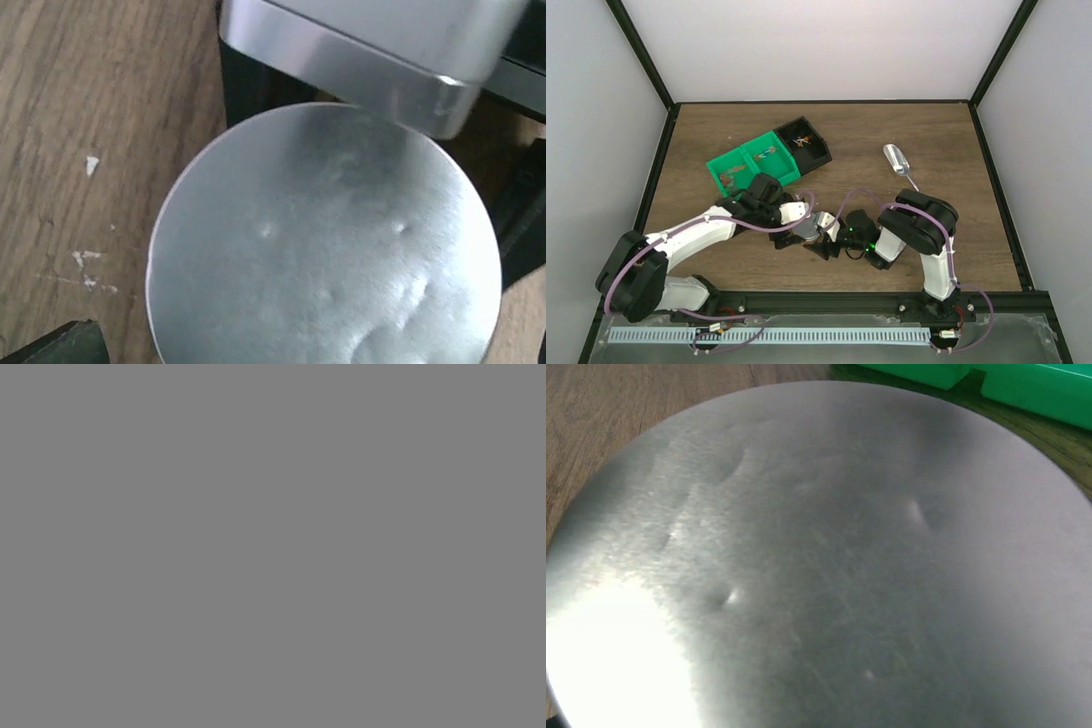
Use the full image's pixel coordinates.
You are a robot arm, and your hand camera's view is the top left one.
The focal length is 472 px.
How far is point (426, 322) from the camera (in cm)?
10.4
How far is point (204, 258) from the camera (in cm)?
11.0
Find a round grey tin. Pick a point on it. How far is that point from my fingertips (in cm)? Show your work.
Where the fingertips would meet: pixel (324, 347), depth ≈ 9.5 cm
Round grey tin: pixel (323, 292), depth ≈ 10.6 cm
Ahead = object depth − fingertip depth = 10.6 − 9.5 = 1.1 cm
Right of the fingertips ≈ 0.0 cm
Down from the fingertips ≈ -0.8 cm
Straight-line distance = √(ahead² + right² + down²) = √(1.1² + 0.0² + (-0.8)²) = 1.4 cm
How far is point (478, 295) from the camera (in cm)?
10.5
